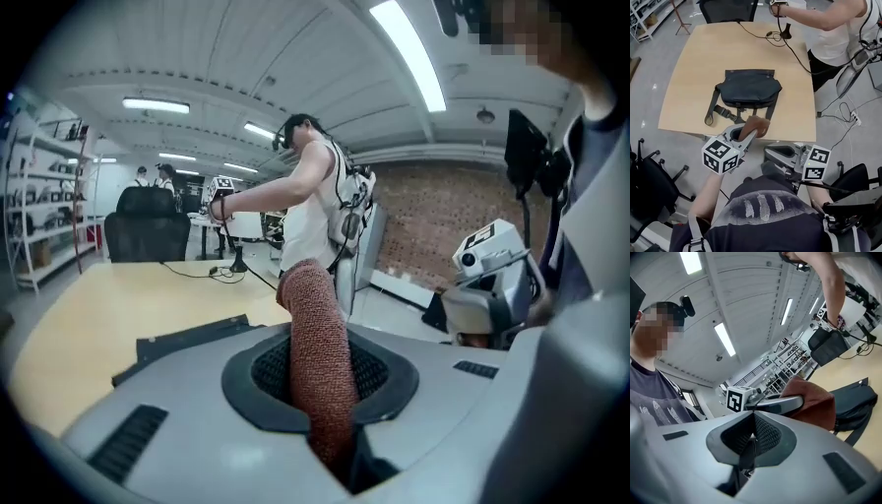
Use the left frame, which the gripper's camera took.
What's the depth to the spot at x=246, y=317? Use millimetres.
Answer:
395 millimetres.
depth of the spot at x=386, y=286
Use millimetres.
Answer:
2590 millimetres.
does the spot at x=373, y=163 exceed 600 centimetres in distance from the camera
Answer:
Nope.
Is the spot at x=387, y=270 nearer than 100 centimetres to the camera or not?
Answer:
Nope.
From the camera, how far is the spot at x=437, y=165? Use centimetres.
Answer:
186.0 centimetres.
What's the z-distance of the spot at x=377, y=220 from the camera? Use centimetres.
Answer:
231.8 centimetres.
